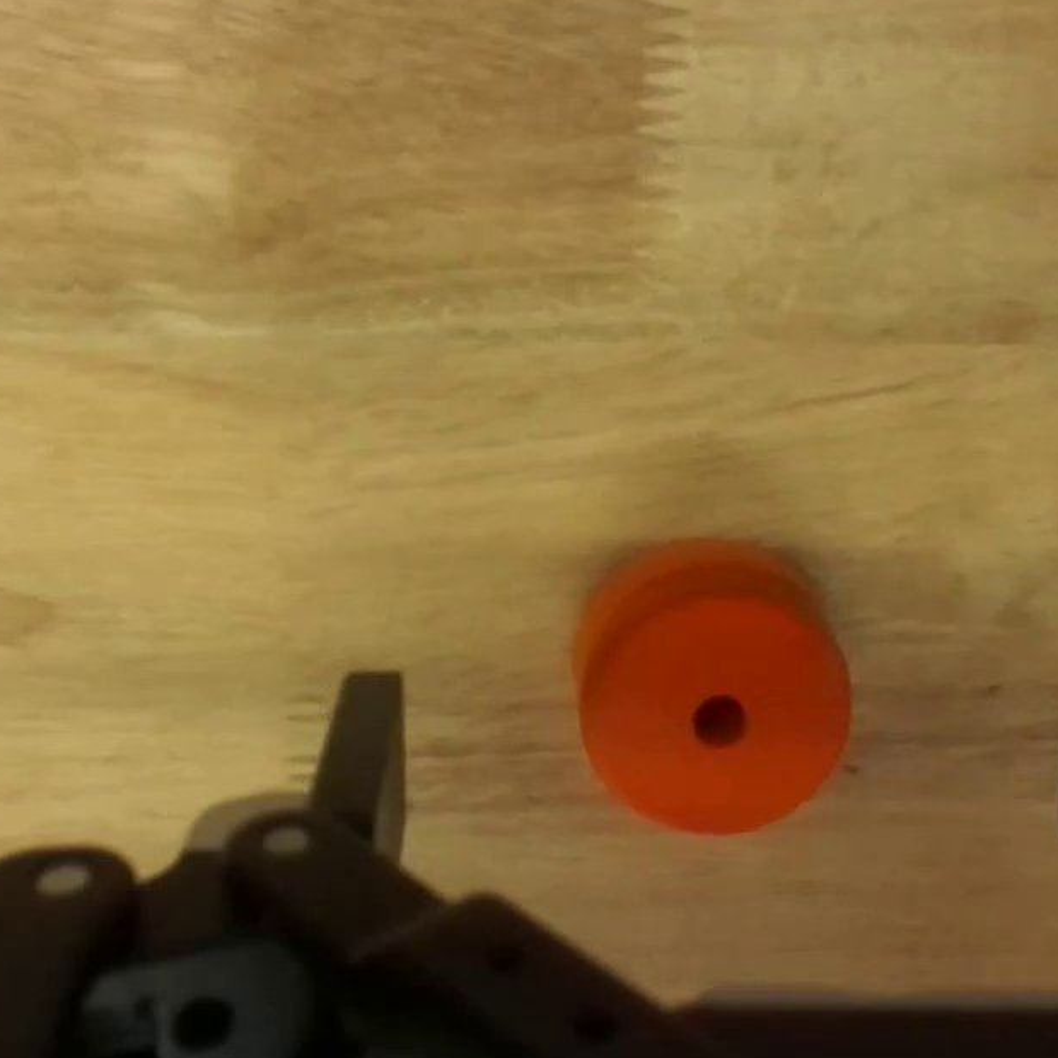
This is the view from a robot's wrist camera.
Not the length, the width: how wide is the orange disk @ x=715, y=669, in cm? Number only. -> 3.6
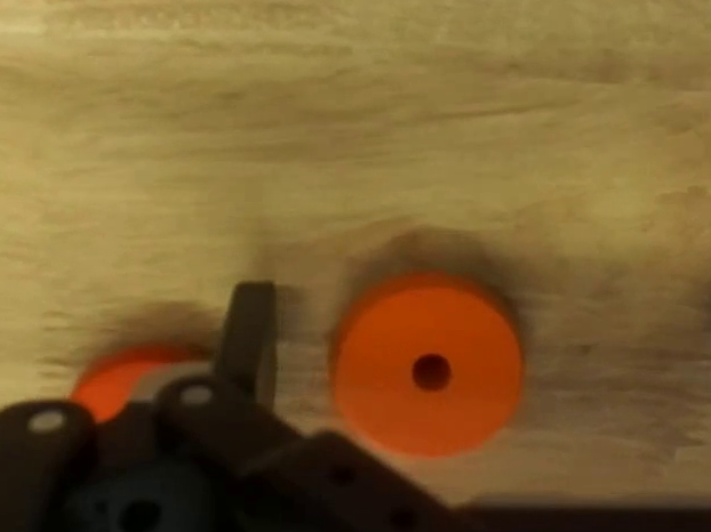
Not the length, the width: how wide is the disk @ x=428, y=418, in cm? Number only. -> 3.6
